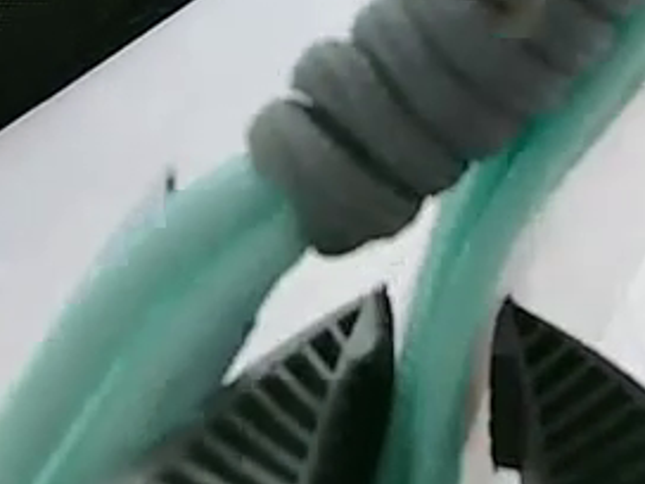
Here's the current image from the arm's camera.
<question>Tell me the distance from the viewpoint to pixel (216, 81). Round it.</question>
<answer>50 cm</answer>
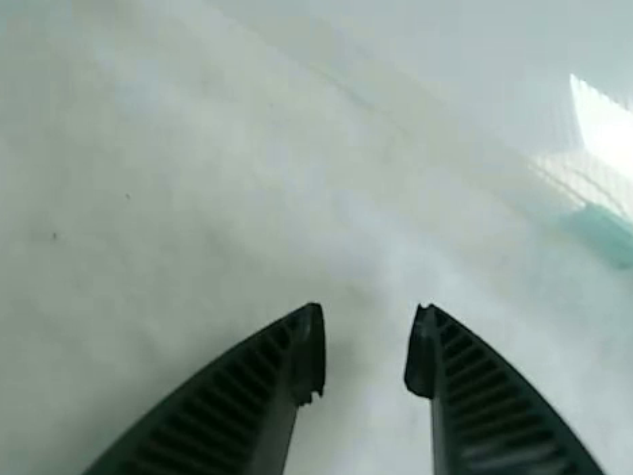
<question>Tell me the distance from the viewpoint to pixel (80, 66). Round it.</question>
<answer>16 cm</answer>
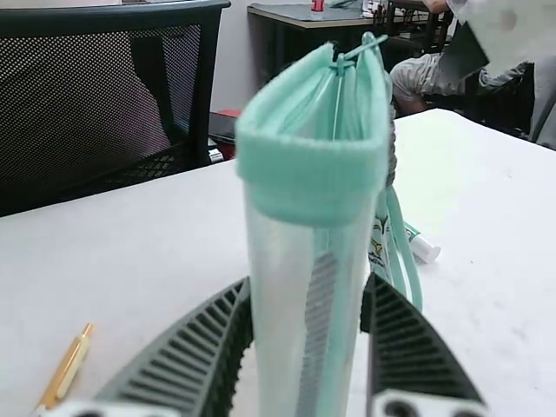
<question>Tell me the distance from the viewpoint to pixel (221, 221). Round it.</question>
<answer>42 cm</answer>
